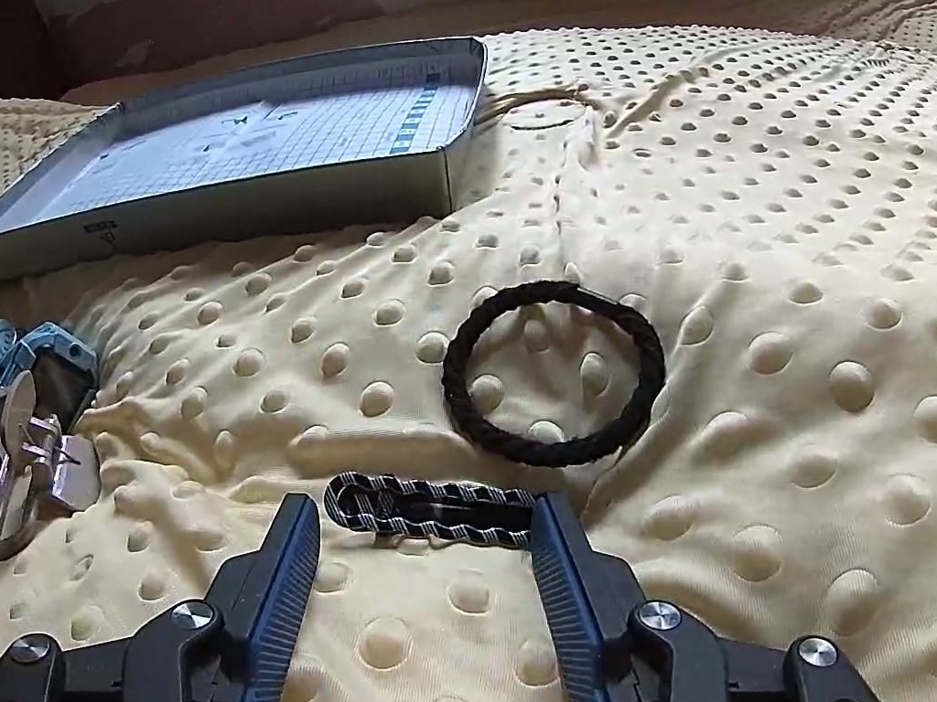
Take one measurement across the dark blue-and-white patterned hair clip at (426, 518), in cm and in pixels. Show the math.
Real size ≈ 1.3 cm
Edges: (424, 540), (430, 482)
Size in pixels = √((430 - 424)² + (540 - 482)²) = 58 px
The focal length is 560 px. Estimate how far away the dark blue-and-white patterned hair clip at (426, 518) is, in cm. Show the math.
Distance = focal length · real size / size in pixels = 560 · 1.3 / 58 = 12.6 cm
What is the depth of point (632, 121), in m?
0.28
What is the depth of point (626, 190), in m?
0.22
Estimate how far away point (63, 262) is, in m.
0.27
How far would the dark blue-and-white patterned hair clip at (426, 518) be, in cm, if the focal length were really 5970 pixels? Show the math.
Distance = focal length · real size / size in pixels = 5970 · 1.3 / 58 = 133.8 cm
